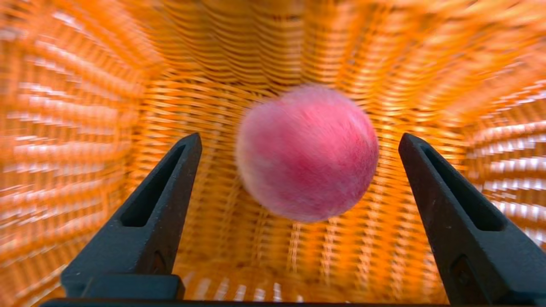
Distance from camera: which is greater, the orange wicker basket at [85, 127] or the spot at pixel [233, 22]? orange wicker basket at [85, 127]
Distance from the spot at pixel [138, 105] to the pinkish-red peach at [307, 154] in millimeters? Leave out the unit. 136
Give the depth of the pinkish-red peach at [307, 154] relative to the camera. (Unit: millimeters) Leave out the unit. 138
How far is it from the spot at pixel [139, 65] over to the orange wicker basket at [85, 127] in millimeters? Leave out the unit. 55
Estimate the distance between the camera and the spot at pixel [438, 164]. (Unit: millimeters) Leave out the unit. 100
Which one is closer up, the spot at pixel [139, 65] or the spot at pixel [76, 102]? spot at pixel [76, 102]
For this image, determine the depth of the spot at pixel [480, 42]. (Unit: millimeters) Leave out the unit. 130
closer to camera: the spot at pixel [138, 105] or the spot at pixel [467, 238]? spot at pixel [467, 238]
